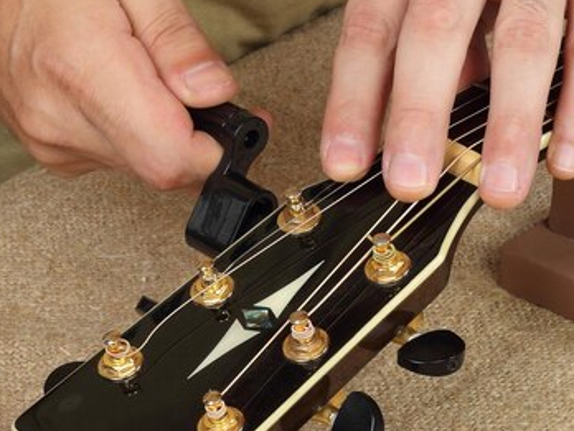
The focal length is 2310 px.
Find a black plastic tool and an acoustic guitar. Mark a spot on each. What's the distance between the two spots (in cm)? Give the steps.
Black plastic tool: pixel (230, 179), depth ≈ 92.5 cm
Acoustic guitar: pixel (330, 299), depth ≈ 87.5 cm
Gap across the image ≈ 6.1 cm
Depth gap = 92.5 - 87.5 = 5.0 cm
Distance = √(gap across the image² + depth gap²) = √(6.1² + 5.0²) = 7.9 cm
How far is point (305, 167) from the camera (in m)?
1.097
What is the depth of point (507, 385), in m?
0.943
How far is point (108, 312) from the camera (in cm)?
102.0
